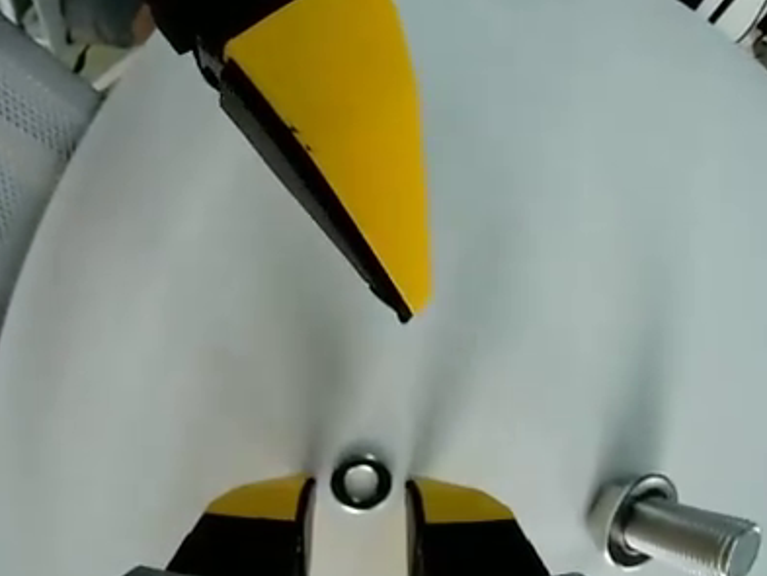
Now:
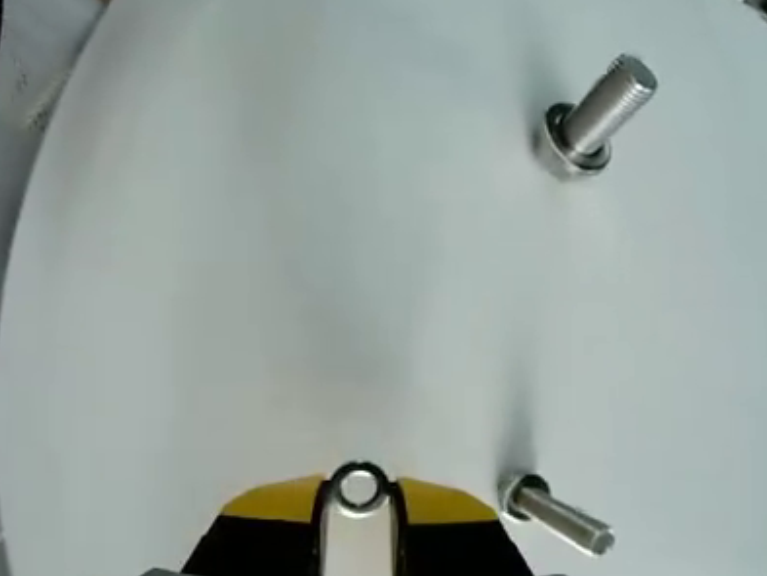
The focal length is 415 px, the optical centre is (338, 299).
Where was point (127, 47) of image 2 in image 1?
[105, 210]
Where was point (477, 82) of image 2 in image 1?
[561, 415]
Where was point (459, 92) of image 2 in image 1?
[532, 434]
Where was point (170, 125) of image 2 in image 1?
[141, 392]
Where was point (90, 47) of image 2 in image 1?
[66, 184]
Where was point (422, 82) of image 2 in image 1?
[489, 414]
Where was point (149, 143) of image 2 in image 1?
[114, 407]
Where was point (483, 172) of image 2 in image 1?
hidden
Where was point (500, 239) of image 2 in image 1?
out of view
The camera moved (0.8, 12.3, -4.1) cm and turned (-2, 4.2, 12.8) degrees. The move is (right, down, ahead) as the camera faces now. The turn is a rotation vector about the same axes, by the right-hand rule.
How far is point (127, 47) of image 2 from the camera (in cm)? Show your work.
In image 1: (105, 210)
Lens distortion: too large to triangulate
Depth ≈ 17.9 cm
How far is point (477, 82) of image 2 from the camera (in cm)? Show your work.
In image 1: (561, 415)
Lens distortion: too large to triangulate
Depth ≈ 17.3 cm
